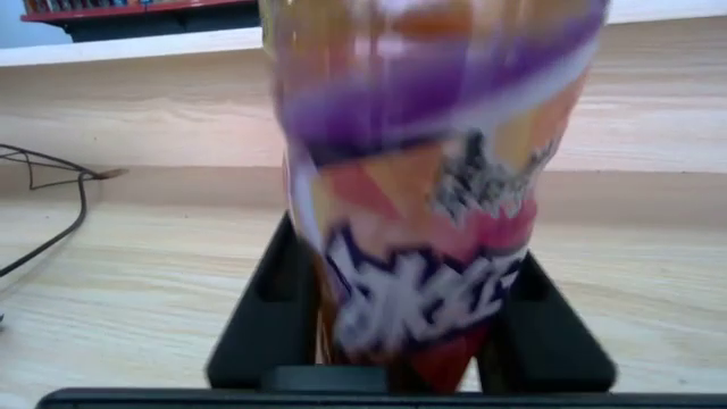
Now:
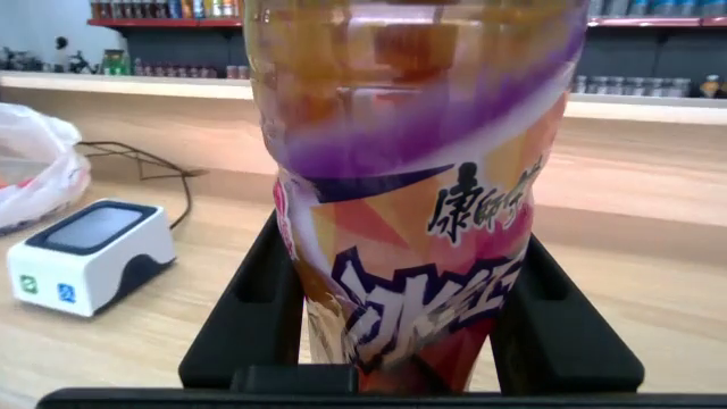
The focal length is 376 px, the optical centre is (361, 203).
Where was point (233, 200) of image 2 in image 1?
[147, 206]
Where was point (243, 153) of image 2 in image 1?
[175, 142]
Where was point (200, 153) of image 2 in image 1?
[116, 148]
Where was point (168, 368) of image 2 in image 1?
out of view
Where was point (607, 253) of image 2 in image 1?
[706, 238]
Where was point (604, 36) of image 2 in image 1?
out of view
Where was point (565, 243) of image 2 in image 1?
[634, 227]
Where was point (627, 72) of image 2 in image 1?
hidden
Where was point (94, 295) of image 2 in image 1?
out of view
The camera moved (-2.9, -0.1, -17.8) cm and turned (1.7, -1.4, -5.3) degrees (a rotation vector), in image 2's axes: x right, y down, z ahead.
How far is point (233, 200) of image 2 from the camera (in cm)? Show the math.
Same point in image 1: (147, 206)
Lens distortion: small
With the camera's turn undone = (147, 206) rotated by (-1.7, 1.4, 5.3) degrees = (159, 198)
Parallax in x = 159 − 233 = -74 px
Pixels from centre = 159 − 361 = -202 px
Depth = (focal length × move right − pixels from centre × move ahead) / parallax = (376 × (-2.9) − (-202) × (-17.8)) / (-74) = (-1090.4 − 3595.6) / (-74) = -4686 / (-74) = 63.3 cm
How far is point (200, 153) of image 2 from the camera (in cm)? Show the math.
Same point in image 1: (116, 148)
Lens distortion: small
With the camera's turn undone = (116, 148) rotated by (-1.7, 1.4, 5.3) degrees = (135, 139)
Parallax in x = 135 − 200 = -65 px
Pixels from centre = 135 − 361 = -226 px
Depth = (focal length × move right − pixels from centre × move ahead) / parallax = (376 × (-2.9) − (-226) × (-17.8)) / (-65) = (-1090.4 − 4022.8) / (-65) = -5113.2 / (-65) = 78.7 cm
